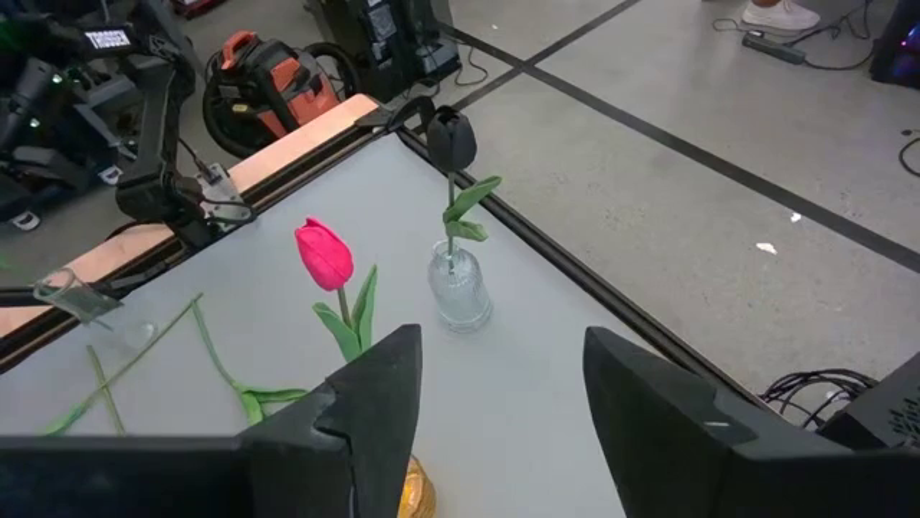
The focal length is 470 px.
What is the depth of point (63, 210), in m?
2.367
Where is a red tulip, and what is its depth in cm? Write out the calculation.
Pixel: (324, 251)
Edges: (296, 229), (347, 280)
Size in pixels = √((347 − 296)² + (280 − 229)²) = 72 px
Real size ≈ 4.6 cm
Distance from the camera = focal length × real size ÷ size in pixels = 470 × 4.6 ÷ 72 = 30.0 cm
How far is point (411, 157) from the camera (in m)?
0.778
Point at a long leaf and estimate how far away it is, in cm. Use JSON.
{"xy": [347, 338], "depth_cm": 30.5}
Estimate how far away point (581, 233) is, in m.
1.707
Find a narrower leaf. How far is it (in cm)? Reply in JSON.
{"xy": [462, 229], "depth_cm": 40.1}
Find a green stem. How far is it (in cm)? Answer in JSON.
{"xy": [91, 351], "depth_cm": 65.8}
